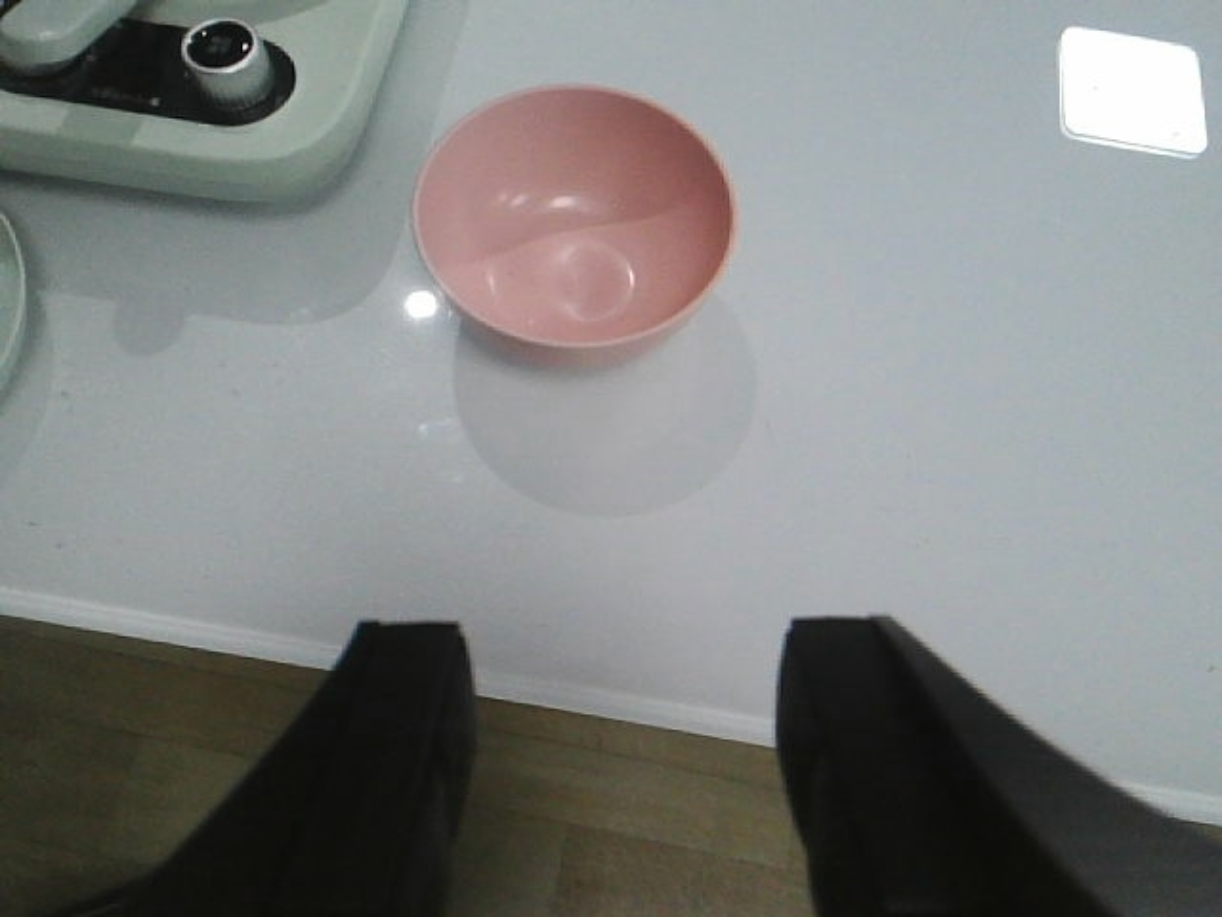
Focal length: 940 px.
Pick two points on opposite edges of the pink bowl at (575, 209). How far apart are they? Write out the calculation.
Real span ≈ 13.4 cm
Edge pixels: (415, 216), (734, 216)
Span in pixels = 734 − 415 = 319 px
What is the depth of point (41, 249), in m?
0.438
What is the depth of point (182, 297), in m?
0.432
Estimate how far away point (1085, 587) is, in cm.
39.4
